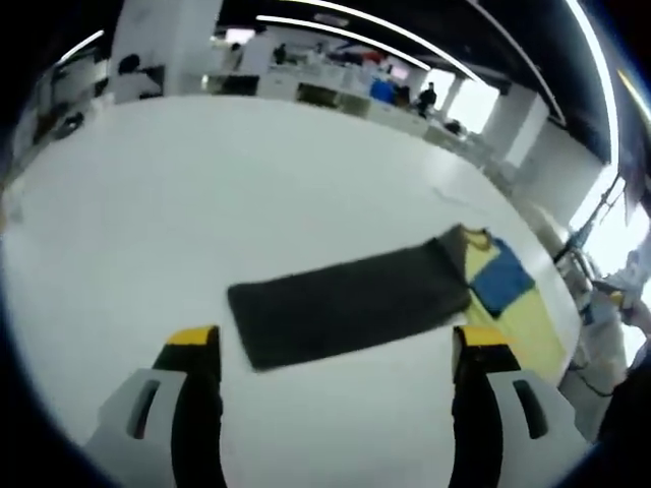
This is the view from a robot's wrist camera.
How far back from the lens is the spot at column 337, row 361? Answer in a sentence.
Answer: Relative to the camera, the spot at column 337, row 361 sits at a depth of 17.6 cm.
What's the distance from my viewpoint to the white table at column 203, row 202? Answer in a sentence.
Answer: The range from the camera to the white table at column 203, row 202 is 25.8 cm.
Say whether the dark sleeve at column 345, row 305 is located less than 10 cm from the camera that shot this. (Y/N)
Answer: N
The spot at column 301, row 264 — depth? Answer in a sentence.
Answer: The depth of the spot at column 301, row 264 is 24.2 cm.
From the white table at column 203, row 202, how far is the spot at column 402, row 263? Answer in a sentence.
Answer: The distance separating the white table at column 203, row 202 and the spot at column 402, row 263 is roughly 28.9 cm.
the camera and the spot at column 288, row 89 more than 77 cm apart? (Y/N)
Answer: Y
